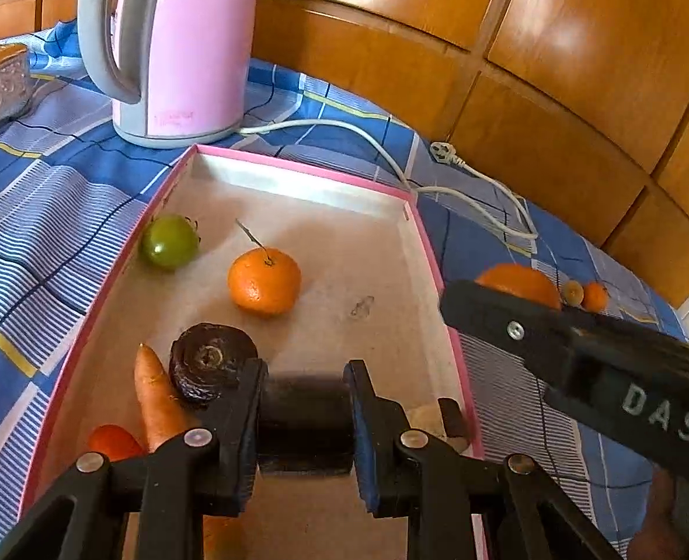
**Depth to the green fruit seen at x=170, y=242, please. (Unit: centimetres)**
around 18.0 centimetres

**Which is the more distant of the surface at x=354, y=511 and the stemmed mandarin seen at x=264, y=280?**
the stemmed mandarin seen at x=264, y=280

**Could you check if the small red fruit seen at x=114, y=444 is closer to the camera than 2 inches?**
nope

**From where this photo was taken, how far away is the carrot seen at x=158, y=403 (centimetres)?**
around 12.4 centimetres

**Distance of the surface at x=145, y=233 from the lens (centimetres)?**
around 17.8 centimetres

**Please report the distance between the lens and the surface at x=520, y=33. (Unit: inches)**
around 13.8 inches

